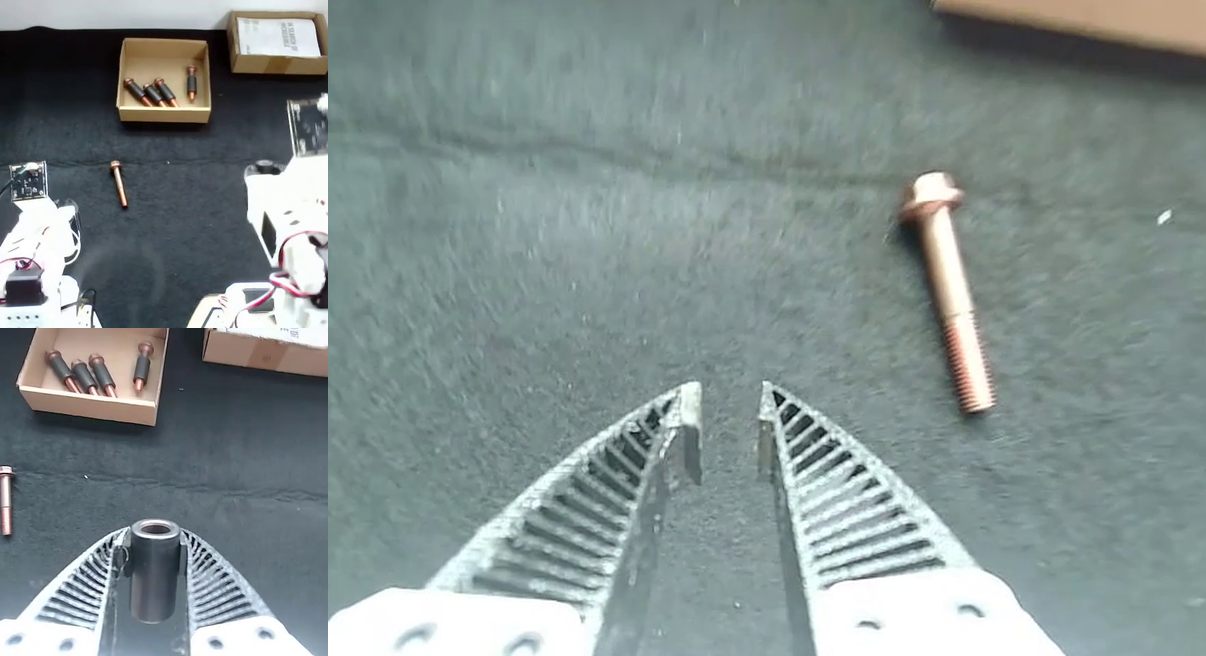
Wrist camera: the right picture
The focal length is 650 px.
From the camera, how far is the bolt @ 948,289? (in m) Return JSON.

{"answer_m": 0.218}

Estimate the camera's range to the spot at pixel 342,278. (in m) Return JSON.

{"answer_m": 0.195}

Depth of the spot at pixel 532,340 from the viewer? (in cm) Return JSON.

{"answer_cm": 19.8}

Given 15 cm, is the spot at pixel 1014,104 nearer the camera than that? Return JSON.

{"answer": false}

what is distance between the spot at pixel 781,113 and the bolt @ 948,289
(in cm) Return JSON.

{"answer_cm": 8.8}

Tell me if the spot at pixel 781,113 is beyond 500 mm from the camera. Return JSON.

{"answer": false}

